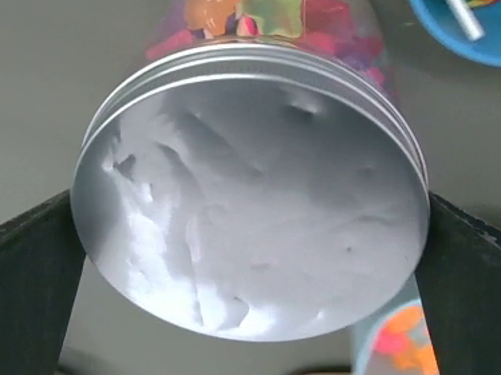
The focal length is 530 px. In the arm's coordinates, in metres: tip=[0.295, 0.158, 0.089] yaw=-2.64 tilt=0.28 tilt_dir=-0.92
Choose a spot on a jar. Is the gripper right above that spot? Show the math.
Jar: at (249, 185)
Spot straight below the gripper: (246, 200)
Error right in the picture ≈ 0.001 m
Error up in the picture ≈ 0.028 m
Picture right, in the arm's axes = (cos(yaw), sin(yaw)) = (cos(-2.64), sin(-2.64)) = (-0.877, -0.481)
Picture up, in the arm's axes = (-sin(yaw), cos(yaw)) = (0.481, -0.877)
Move = error right × picture right + error up × picture up = 0.001 × (-0.877, -0.481) + 0.028 × (0.481, -0.877) = (0.013, -0.025) m
New position = tip + move = (0.295, 0.158) + (0.013, -0.025) = (0.308, 0.133) m
Distance to move = √(0.013² + (-0.025)²) = 0.028 m
Lined up (within 0.02 m)? 0.028 ≥ 0.02, so no
